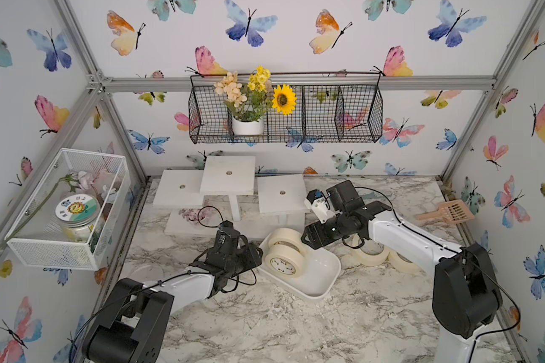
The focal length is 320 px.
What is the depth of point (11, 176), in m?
0.706
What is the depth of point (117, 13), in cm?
82.7
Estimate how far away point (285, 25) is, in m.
0.860
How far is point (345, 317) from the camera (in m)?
0.892
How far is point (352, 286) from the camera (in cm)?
95.4
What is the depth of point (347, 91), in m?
0.954
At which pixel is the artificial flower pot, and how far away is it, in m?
(248, 111), 0.947 m
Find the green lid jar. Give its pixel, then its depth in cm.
(76, 214), 65.5 cm
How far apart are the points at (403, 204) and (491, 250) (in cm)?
30.9
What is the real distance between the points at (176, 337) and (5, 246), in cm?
44.9
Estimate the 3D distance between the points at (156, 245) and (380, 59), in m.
0.901
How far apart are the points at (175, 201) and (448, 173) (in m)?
1.007
